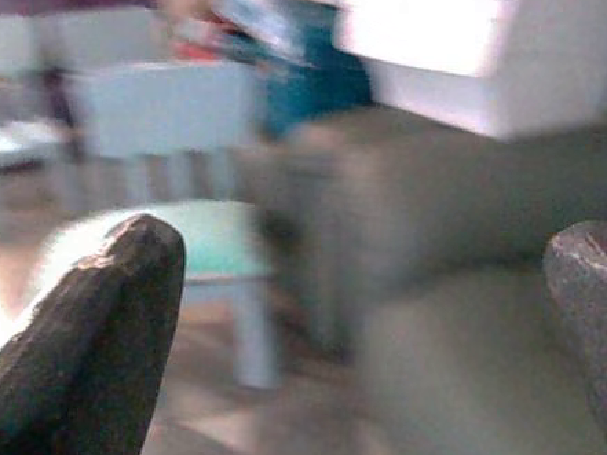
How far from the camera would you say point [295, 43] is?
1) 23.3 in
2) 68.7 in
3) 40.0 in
3
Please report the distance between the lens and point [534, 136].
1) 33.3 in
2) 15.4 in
1
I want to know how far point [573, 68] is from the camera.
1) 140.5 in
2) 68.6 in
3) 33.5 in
3
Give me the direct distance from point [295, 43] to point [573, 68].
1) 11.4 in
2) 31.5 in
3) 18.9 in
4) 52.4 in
3
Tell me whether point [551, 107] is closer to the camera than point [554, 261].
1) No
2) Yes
1
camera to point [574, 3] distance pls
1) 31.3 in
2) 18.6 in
1
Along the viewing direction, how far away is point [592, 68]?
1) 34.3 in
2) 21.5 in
1
